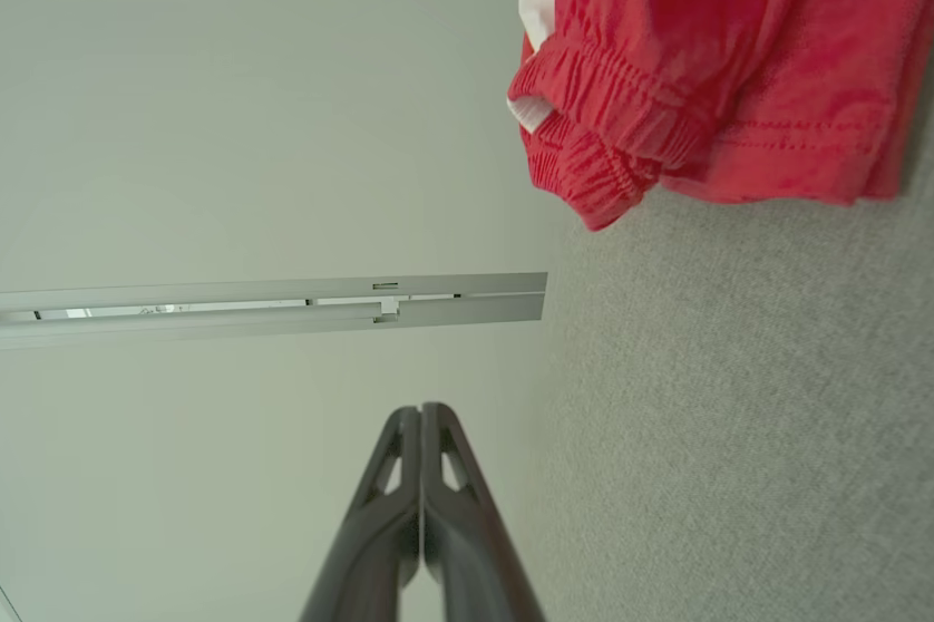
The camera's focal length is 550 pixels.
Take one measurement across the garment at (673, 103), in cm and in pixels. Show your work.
Physical span ~ 12.6 cm
Edges: (508, 103), (914, 103)
Span in pixels = 914 - 508 = 406 px
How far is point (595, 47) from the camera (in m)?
0.139
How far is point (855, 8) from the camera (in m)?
0.117
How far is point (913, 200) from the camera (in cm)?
12.5
